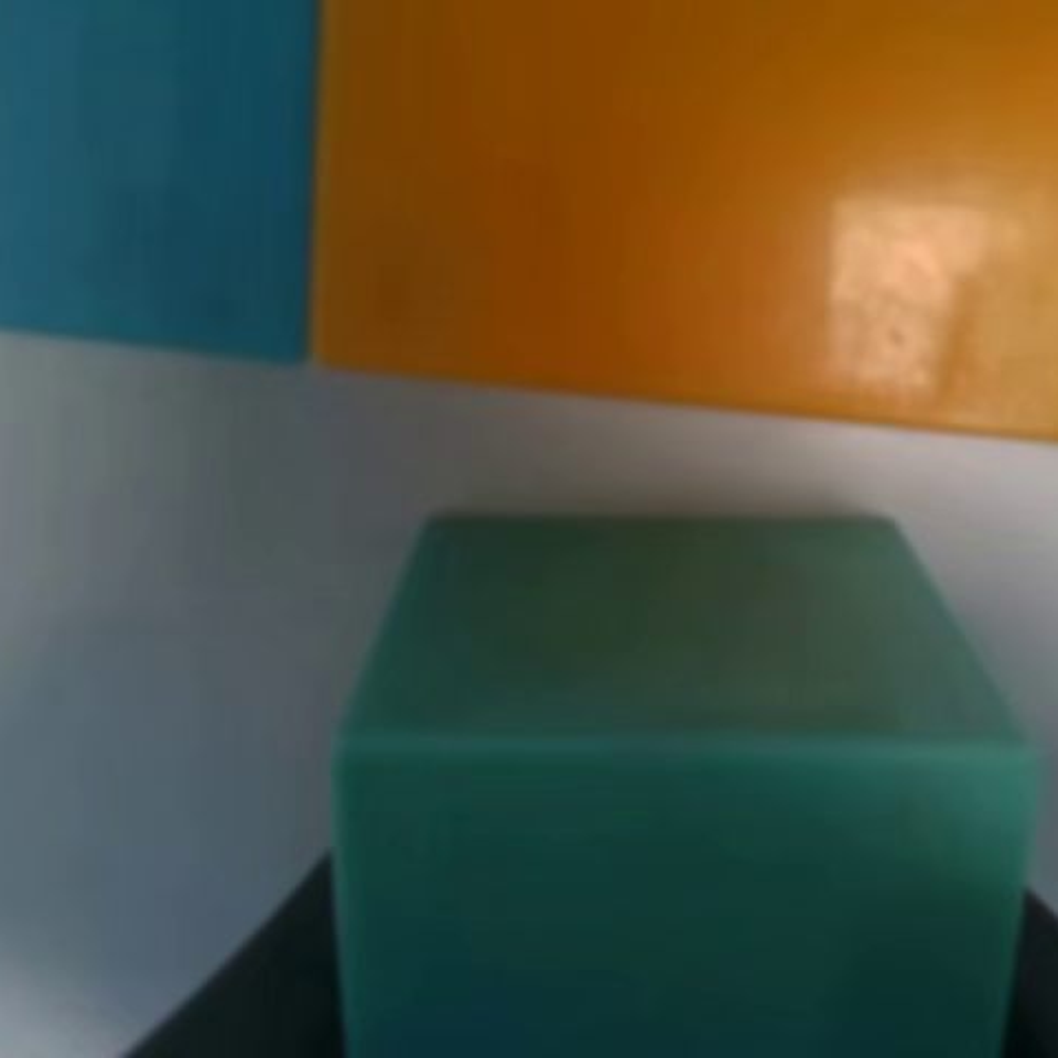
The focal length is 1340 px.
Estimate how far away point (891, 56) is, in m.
0.068
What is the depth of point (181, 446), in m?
0.107
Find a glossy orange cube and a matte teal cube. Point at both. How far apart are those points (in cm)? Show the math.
Glossy orange cube: at (724, 199), depth ≈ 7.0 cm
Matte teal cube: at (679, 772), depth ≈ 7.6 cm
Gap in the image plane ≈ 3.1 cm
Depth gap = 7.6 − 7.0 = 0.6 cm
Total distance = √(gap in the image plane² + depth gap²) = √(3.1² + 0.6²) = 3.2 cm
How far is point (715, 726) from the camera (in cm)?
7.7
